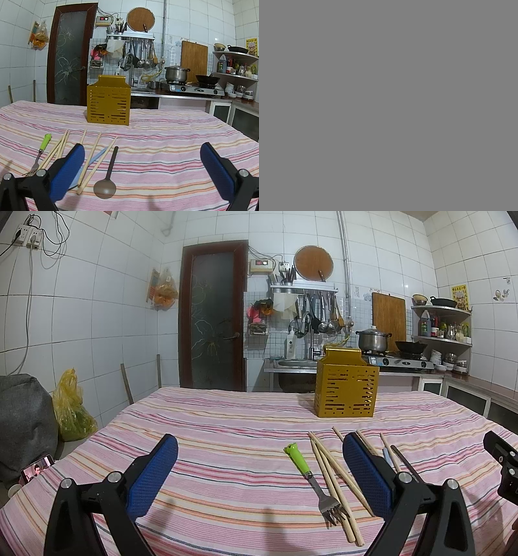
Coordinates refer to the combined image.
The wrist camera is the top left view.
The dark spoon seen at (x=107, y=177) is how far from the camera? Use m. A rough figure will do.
I'd say 0.22 m.

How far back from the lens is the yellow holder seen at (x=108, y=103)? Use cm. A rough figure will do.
The camera is 47 cm from the yellow holder seen at (x=108, y=103).

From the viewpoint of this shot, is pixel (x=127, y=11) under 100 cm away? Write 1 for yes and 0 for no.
0

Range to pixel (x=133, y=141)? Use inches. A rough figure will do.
It's about 14 in away.

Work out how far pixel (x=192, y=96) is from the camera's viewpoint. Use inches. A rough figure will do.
Estimated at 50 in.

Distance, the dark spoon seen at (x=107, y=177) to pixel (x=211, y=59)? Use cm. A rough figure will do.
Just about 215 cm.

